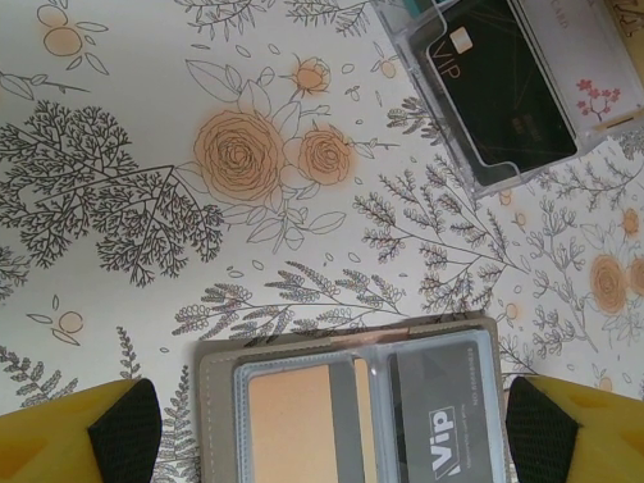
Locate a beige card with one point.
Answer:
(293, 449)

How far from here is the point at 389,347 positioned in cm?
22.5

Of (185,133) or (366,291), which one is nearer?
(185,133)

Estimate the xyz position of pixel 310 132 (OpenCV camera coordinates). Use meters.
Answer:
(-0.005, -0.050, 0.229)

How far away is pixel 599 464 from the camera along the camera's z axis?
64mm

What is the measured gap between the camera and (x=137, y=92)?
0.19 meters

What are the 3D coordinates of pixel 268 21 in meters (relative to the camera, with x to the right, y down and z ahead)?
(-0.025, -0.101, 0.224)

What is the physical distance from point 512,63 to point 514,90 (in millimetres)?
13

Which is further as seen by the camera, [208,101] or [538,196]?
[538,196]

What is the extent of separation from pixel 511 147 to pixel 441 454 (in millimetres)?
153

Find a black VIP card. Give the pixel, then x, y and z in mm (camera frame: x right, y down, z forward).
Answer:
(447, 449), at (58, 96, 233)

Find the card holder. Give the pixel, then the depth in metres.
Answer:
(217, 423), 0.188 metres

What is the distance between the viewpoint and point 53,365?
0.17 m

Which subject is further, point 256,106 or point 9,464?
point 256,106

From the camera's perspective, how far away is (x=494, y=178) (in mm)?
264

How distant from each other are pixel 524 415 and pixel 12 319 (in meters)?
0.16

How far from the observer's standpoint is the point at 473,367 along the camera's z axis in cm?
24.7

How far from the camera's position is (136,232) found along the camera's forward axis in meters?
0.19

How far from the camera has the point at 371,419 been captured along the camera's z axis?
214 millimetres

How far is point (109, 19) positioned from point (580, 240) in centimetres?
29.4
